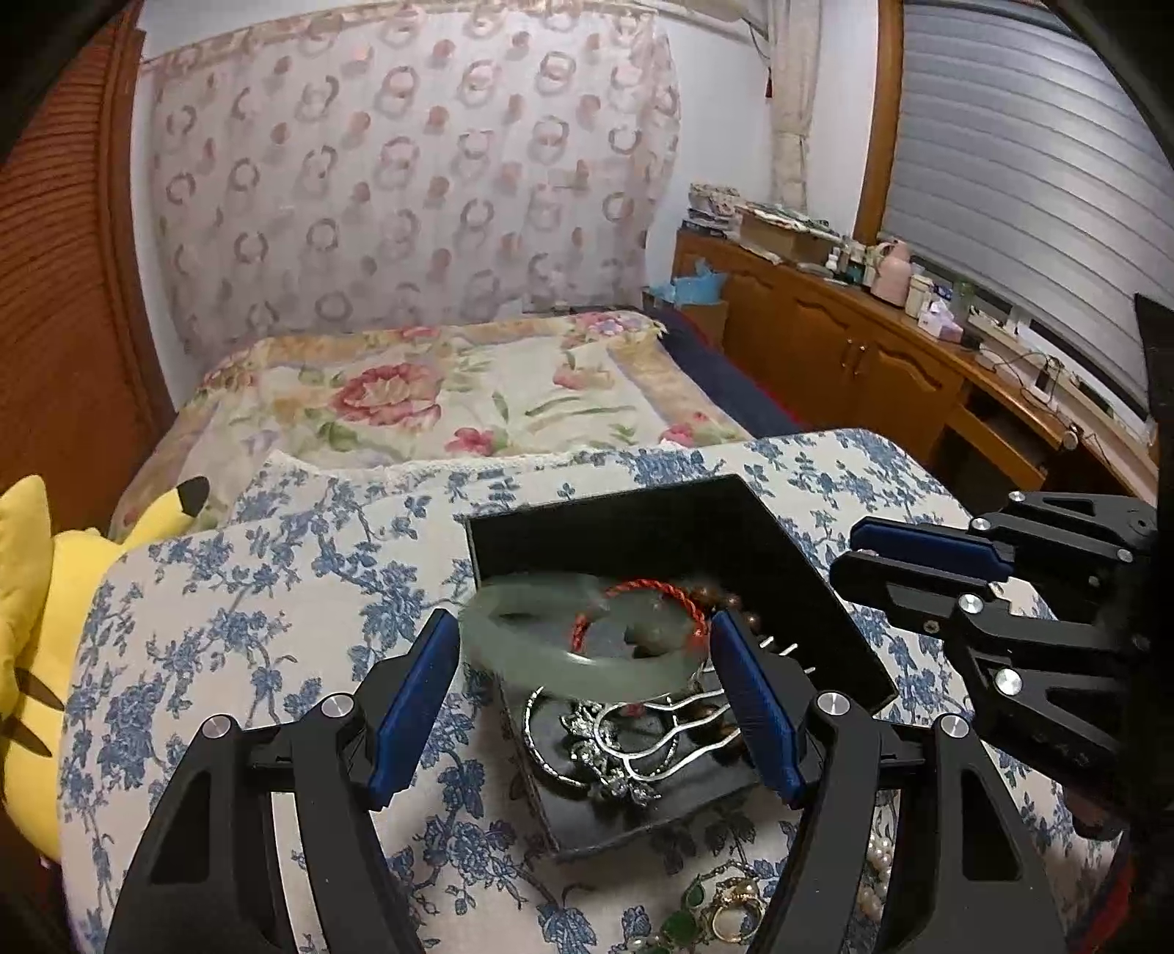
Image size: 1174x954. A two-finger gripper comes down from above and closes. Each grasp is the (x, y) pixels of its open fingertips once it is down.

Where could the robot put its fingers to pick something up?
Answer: [[631, 796], [652, 870]]

